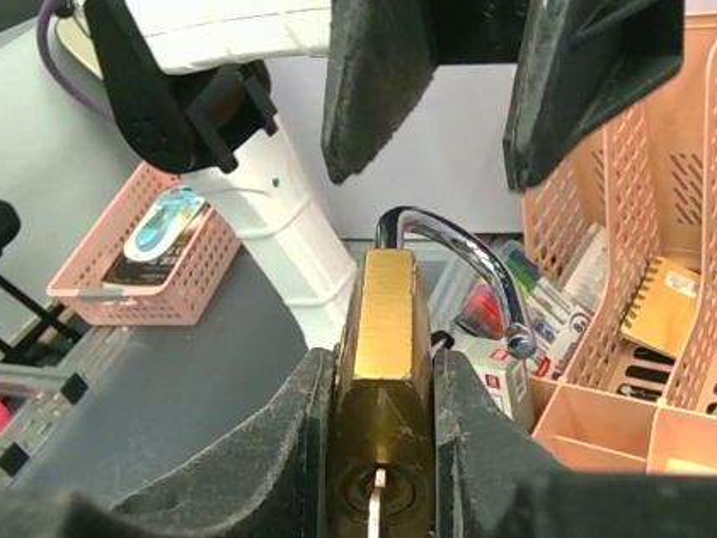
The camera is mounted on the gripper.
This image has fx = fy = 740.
the camera and the point at (0, 125) more than 1 meter apart? Answer: Yes.
the camera and the point at (414, 443) more than 0.16 meters apart? Answer: No.
the camera and the point at (206, 462) more than 0.04 meters apart? Answer: Yes.
the camera and the point at (51, 140) more than 2 meters apart? Answer: Yes.
the camera and the point at (372, 280) more than 0.2 meters apart? Answer: No.
the camera and the point at (5, 147) more than 6 meters apart? Answer: No.
